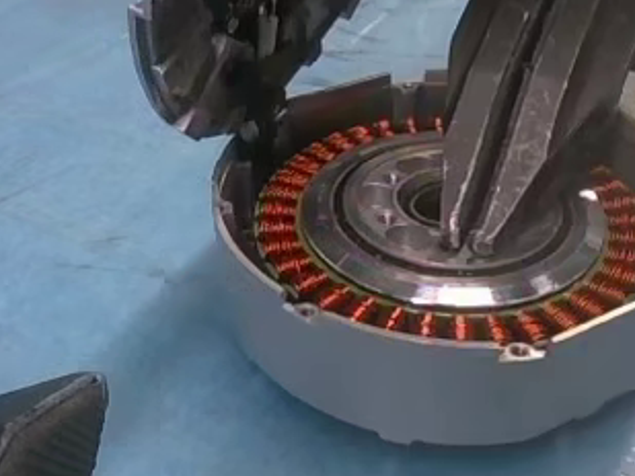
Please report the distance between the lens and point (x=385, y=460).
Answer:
149 millimeters
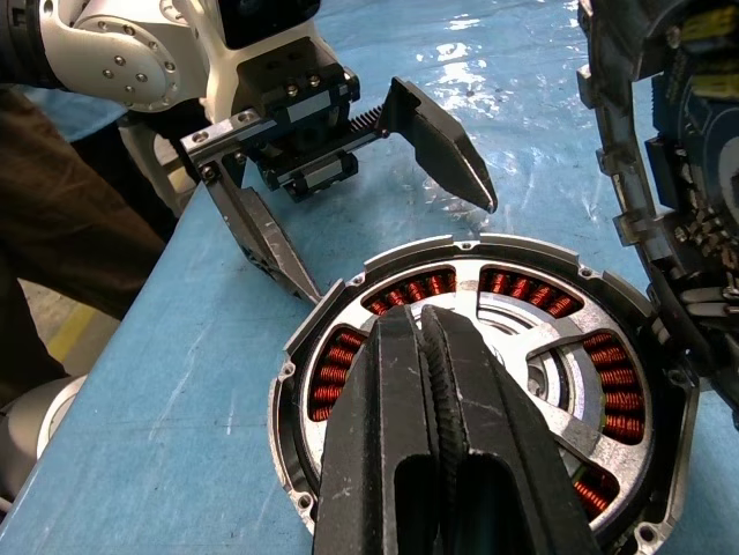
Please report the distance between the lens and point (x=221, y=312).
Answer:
201 millimeters
